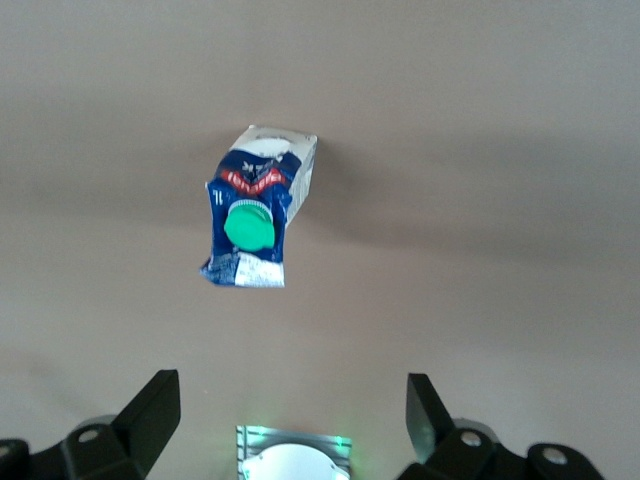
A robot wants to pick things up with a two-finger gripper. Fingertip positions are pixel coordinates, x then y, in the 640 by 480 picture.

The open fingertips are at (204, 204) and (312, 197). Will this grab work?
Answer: Yes

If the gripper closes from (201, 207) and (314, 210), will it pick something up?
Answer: Yes

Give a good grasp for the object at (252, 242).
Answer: [[207, 219], [305, 223]]

